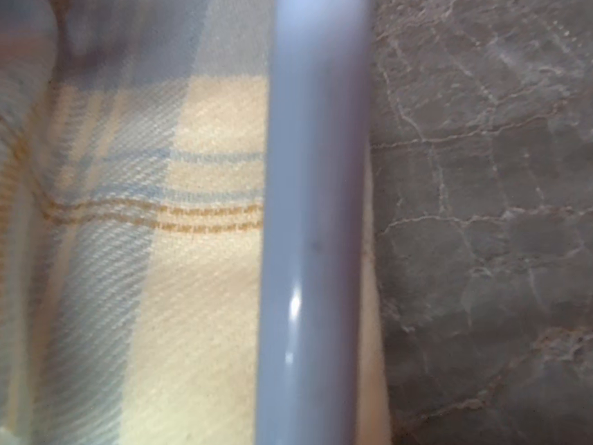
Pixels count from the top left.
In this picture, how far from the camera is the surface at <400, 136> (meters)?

The distance between the lens and the surface at <400, 136> is 0.177 metres.

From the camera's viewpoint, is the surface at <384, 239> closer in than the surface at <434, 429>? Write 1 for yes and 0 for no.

0

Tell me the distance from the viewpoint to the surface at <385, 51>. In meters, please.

Along the camera's viewing axis, the surface at <385, 51> is 0.195 metres out.

